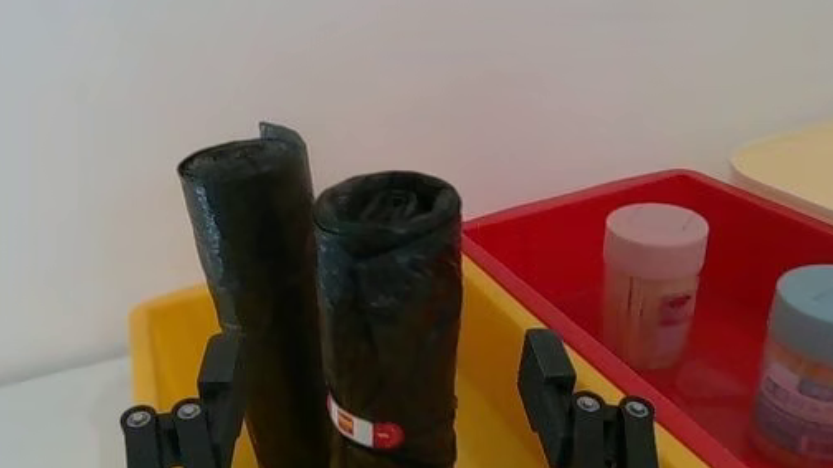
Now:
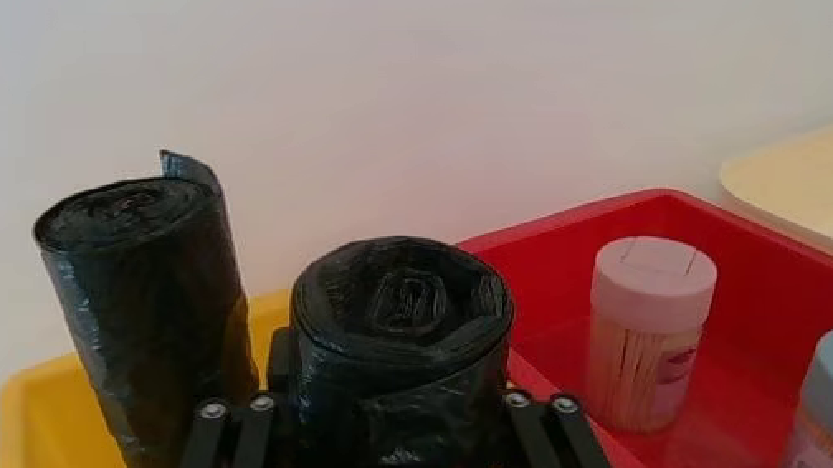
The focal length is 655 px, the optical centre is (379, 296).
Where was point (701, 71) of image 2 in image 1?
[726, 68]
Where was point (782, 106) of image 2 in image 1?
[809, 99]
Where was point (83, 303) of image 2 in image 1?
[210, 218]
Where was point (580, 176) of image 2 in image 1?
[612, 162]
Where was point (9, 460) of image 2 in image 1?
[140, 356]
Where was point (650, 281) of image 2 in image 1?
[650, 236]
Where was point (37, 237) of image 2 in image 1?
[179, 173]
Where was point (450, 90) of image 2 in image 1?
[492, 85]
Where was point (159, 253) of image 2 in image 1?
[263, 183]
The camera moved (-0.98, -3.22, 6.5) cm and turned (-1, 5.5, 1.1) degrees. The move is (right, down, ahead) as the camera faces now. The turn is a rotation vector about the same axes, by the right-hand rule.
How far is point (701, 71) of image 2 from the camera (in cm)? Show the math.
Match in image 1: (726, 68)
Lens distortion: small
Without the rotation = (726, 68) rotated by (1, -5.5, -1.1) degrees = (647, 60)
Disparity in x = 647 - 701 = -54 px
Pixels from centre = 647 - 379 = 268 px
Depth = (focal length × move right - pixels from centre × move ahead) / disparity = (655 × (-0.98) - 268 × 6.5) / (-54) = (-641.9 - 1742) / (-54) = -2383.9 / (-54) = 44.1 cm
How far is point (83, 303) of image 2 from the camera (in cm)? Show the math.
Match in image 1: (210, 218)
Lens distortion: small
Without the rotation = (210, 218) rotated by (1, -5.5, -1.1) degrees = (139, 208)
Disparity in y = 208 - 303 = -95 px
Pixels from centre = 208 - 296 = -88 px
Depth = (focal length × move down - pixels from centre × move ahead) / disparity = (655 × (-3.22) - (-88) × 6.5) / (-95) = (-2109.1 - (-572)) / (-95) = -1537.1 / (-95) = 16.2 cm
